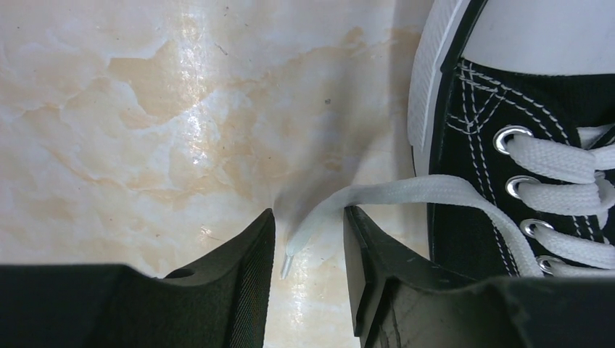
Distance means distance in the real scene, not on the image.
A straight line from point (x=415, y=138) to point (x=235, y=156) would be 8cm long.
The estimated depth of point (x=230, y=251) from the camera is 9cm.
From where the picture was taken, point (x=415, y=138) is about 12cm away.
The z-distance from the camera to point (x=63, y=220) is 17cm.
